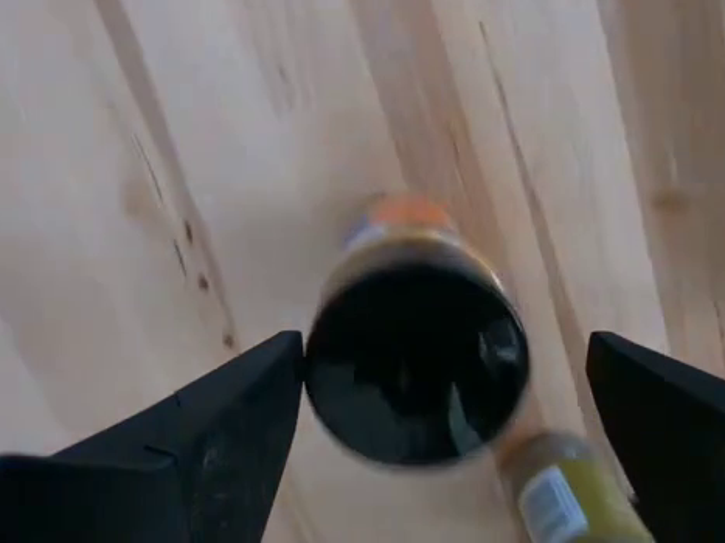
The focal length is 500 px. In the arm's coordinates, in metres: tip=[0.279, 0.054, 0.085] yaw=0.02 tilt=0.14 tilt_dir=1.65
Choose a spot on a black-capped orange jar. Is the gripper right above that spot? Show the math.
Black-capped orange jar: pixel (416, 349)
Going straight down, the gripper lands at: (450, 351)
Offset right in the image: about -0.008 m
Offset up in the image: about 0.003 m
Image right, in the arm's axes = (cos(yaw), sin(yaw)) = (cos(0.02), sin(0.02)) = (1.000, 0.020)
Image up, in the arm's axes = (-sin(yaw), cos(yaw)) = (-0.020, 1.000)
Move = offset right * image right + offset up * image up = -0.008 * (1.000, 0.020) + 0.003 * (-0.020, 1.000) = (-0.008, 0.003) m
Goal = tip + move = (0.279, 0.054) + (-0.008, 0.003) = (0.271, 0.057) m
Distance to move = sqrt((-0.008)^2 + 0.003^2) = 0.009 m
Lined up (within 0.02 m)? 0.009 < 0.02, so yes
